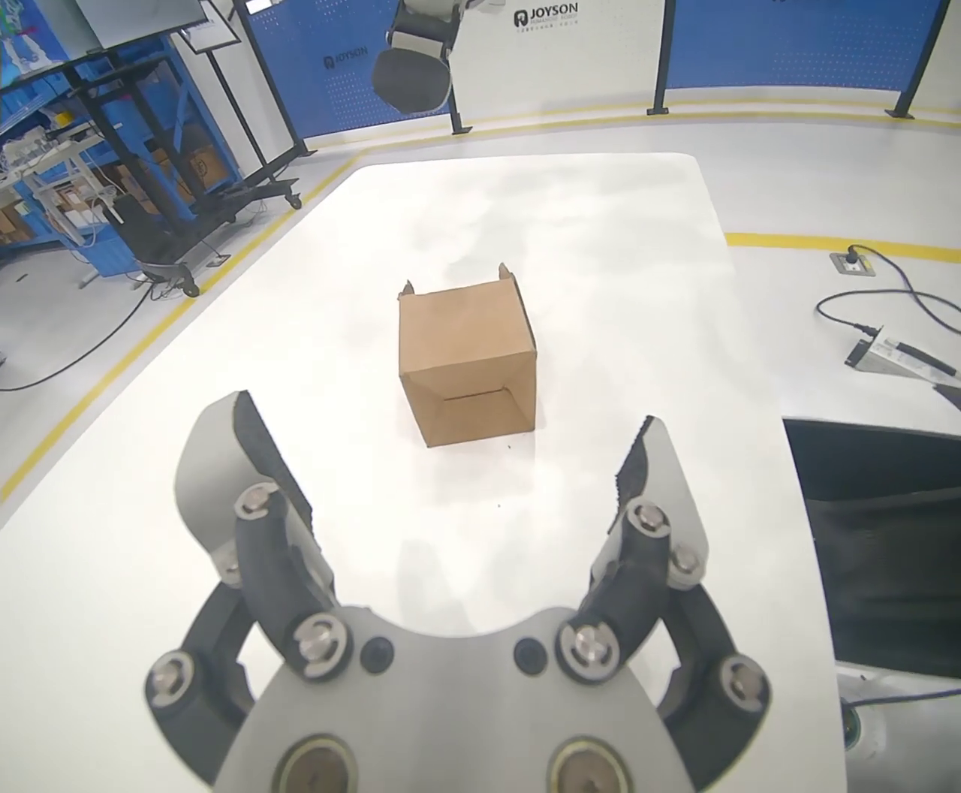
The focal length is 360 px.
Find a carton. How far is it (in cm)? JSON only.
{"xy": [465, 361], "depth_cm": 20.4}
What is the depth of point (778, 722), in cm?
14.2
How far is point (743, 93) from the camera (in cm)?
214.9
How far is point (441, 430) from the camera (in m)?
0.252
